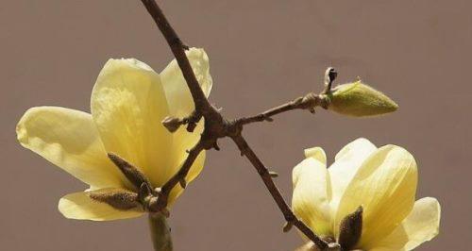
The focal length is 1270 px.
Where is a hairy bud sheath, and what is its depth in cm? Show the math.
Pixel: (360, 100)
Endpoints: (328, 96), (397, 105)
Size in pixels = √((397 - 328)² + (105 - 96)²) = 70 px
Actual size ≈ 2.8 cm
Depth = focal length × actual size / size in pixels = 1270 × 2.8 / 70 = 50.8 cm
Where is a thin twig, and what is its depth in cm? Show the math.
Pixel: (288, 107)
Endpoints: (237, 122), (325, 98)
Size in pixels = √((325 - 237)² + (122 - 98)²) = 91 px
Actual size ≈ 3.7 cm
Depth = focal length × actual size / size in pixels = 1270 × 3.7 / 91 = 51.6 cm
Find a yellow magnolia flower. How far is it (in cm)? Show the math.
Pixel: (120, 133)
Endpoints: (63, 169), (209, 75)
Size in pixels = √((209 - 63)² + (169 - 75)²) = 174 px
Actual size ≈ 7.5 cm
Depth = focal length × actual size / size in pixels = 1270 × 7.5 / 174 = 54.7 cm
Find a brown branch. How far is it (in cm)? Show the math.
Pixel: (276, 192)
Endpoints: (234, 136), (320, 249)
Size in pixels = √((320 - 234)² + (249 - 136)²) = 142 px
Actual size ≈ 5.9 cm
Depth = focal length × actual size / size in pixels = 1270 × 5.9 / 142 = 52.8 cm
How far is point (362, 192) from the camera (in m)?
0.559
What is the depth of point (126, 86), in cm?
55.0
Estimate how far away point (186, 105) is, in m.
0.551
